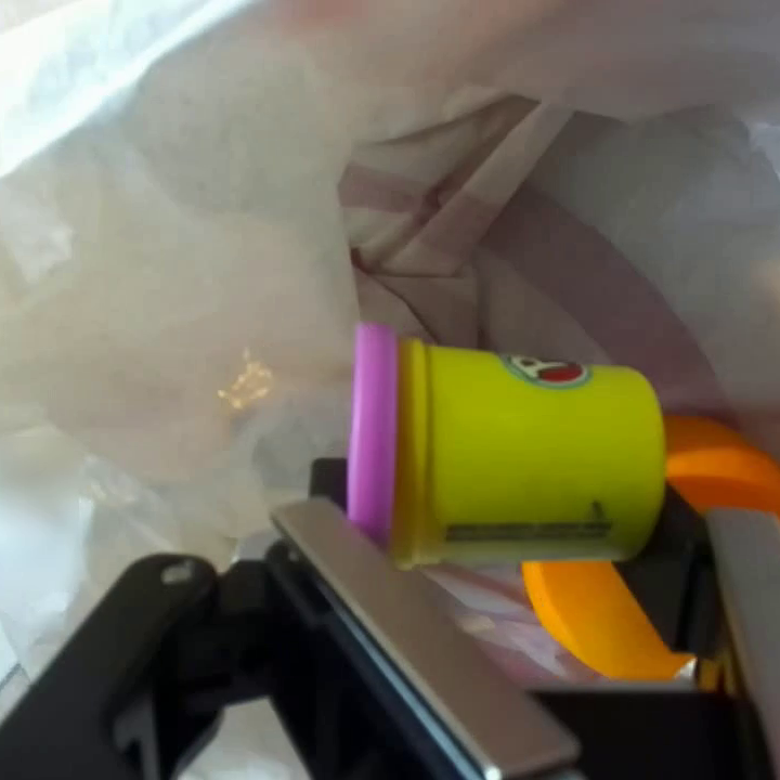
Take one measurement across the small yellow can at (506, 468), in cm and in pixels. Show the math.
Real span ≈ 3.8 cm
Endpoints: (500, 561), (514, 355)
Span in the image = √((514 - 500)² + (561 - 355)²) = 206 px
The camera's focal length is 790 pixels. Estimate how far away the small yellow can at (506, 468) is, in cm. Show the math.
Distance from the camera = focal length × real span / span in the image = 790 × 3.8 / 206 = 14.6 cm
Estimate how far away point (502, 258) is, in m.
0.22
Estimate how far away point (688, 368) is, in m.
0.22
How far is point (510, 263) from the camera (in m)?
0.22
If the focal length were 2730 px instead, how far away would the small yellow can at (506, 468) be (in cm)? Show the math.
Distance from the camera = focal length × real span / span in the image = 2730 × 3.8 / 206 = 50.4 cm
